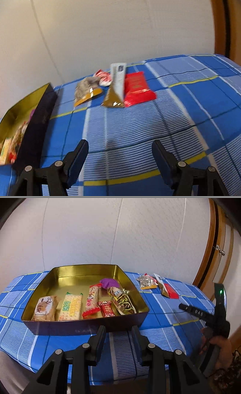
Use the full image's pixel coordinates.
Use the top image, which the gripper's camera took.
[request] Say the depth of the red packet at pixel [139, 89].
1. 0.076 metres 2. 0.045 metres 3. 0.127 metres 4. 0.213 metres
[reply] 4
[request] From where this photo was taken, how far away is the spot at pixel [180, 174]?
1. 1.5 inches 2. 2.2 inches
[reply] 2
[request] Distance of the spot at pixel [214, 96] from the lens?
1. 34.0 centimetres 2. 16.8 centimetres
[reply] 2
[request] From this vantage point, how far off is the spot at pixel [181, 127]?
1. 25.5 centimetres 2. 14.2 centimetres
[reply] 2
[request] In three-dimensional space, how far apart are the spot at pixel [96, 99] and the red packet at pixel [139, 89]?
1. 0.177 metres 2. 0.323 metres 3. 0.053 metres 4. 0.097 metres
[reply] 4
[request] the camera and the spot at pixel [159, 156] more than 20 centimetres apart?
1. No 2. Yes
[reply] 1
